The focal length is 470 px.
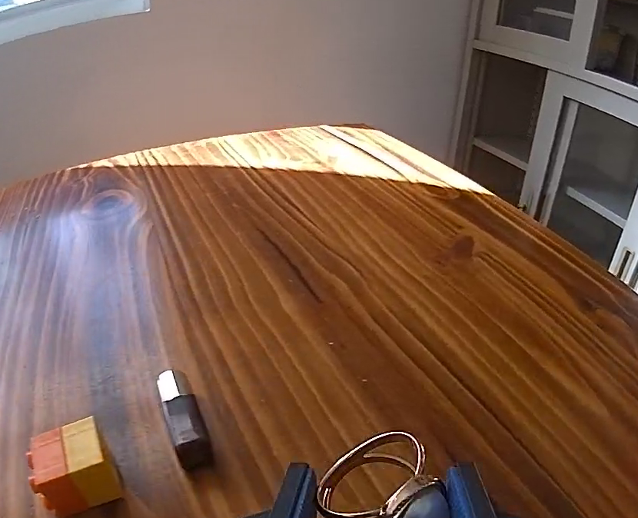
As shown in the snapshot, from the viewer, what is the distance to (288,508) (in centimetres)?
9.2

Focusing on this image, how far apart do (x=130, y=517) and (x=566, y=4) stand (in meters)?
1.49

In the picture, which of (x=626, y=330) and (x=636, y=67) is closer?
(x=626, y=330)

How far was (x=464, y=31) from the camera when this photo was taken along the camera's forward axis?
54.30 inches

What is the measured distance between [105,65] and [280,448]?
3.736 ft

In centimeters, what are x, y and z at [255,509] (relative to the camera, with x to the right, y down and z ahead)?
(-3.3, 11.8, 20.4)

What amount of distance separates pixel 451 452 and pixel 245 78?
1182 millimetres

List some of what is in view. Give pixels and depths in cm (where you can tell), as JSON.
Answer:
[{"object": "gold pearl-topped ring", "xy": [384, 503]}, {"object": "wooden table", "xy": [307, 303], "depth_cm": 35.0}]

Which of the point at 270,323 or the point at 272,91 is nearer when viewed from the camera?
the point at 270,323

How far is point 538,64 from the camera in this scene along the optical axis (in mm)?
1167

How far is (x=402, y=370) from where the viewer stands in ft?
0.95

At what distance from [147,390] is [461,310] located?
0.23 meters

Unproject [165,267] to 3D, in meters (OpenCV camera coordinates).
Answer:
(-0.132, 0.003, 0.395)

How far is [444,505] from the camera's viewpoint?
0.335ft

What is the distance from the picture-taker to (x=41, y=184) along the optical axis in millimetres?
596

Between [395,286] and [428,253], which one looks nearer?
[395,286]

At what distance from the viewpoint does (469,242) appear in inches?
17.58

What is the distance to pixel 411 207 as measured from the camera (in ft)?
1.67
